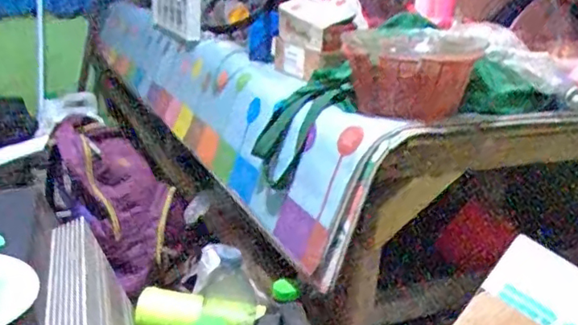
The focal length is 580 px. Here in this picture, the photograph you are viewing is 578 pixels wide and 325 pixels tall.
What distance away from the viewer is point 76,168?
122.6 cm

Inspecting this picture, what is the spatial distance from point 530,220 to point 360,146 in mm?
368

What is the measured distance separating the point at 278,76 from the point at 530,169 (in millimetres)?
497

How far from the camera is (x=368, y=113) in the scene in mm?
839

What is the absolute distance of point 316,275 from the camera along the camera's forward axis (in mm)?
814

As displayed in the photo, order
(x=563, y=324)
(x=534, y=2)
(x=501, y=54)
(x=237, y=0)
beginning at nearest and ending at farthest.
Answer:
1. (x=563, y=324)
2. (x=501, y=54)
3. (x=534, y=2)
4. (x=237, y=0)

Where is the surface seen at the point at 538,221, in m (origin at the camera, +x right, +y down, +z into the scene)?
(0.413, 0.098, 0.965)

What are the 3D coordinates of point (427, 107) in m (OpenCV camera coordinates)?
(0.198, -0.079, 0.835)

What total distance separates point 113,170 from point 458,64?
716 millimetres

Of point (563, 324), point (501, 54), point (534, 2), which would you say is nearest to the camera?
point (563, 324)

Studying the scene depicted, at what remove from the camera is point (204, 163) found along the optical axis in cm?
129.2

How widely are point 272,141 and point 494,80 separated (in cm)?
36.2

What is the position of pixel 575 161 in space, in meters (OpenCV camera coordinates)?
(0.466, -0.002, 0.945)

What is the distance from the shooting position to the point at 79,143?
1.19 metres

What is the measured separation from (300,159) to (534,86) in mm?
365

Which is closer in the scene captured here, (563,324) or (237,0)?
(563,324)

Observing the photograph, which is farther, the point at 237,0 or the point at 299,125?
the point at 237,0

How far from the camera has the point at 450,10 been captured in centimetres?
124.5

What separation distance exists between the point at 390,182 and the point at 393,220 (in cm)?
7.8

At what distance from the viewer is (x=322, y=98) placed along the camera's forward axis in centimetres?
92.3

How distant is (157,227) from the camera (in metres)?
1.19

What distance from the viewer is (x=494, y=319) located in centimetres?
75.5

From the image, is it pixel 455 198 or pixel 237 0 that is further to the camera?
pixel 237 0
